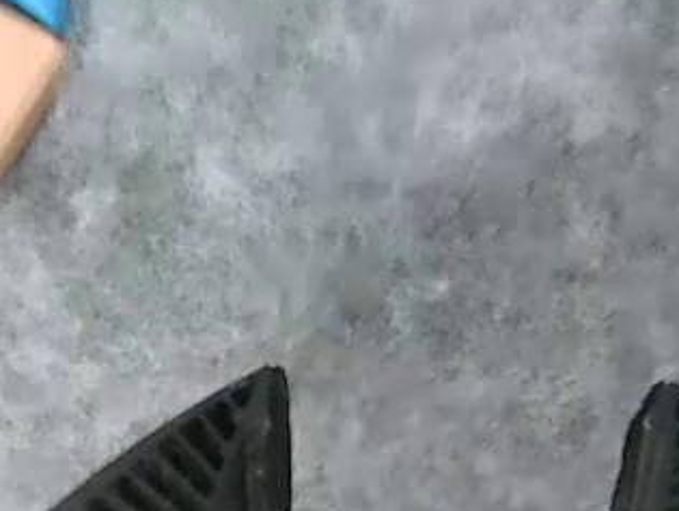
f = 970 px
Compute the depth of the point at (494, 102) in camera coordinates. I need it in inches.
Answer: 5.7
Give me the depth of the point at (119, 46). I need it in inches.
Answer: 5.6
So how far away from us is the point at (451, 29) in this picture? I need it in inches.
Answer: 5.7
Given 4 inches, is the point at (106, 296) nearer the camera than that?
Answer: No.
does the point at (16, 126) exceed 2 inches in distance from the camera
Answer: Yes.
Could you estimate how far the point at (548, 180) is from the camera? I need it in inches.
Answer: 5.8
At what distance from the camera does the point at (201, 186) appear? I need it in inches.
Answer: 5.7
